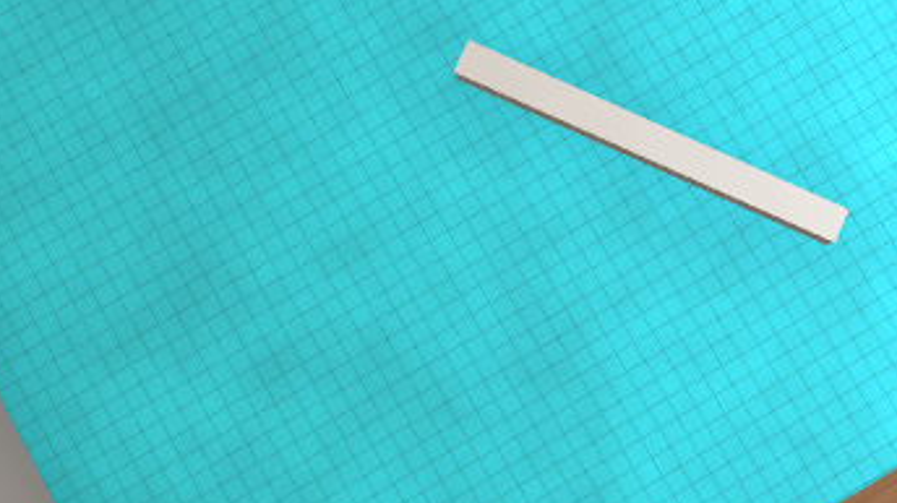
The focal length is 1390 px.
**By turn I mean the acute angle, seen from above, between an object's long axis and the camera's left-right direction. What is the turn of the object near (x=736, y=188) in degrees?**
25 degrees

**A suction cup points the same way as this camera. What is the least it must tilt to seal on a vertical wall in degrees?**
85 degrees

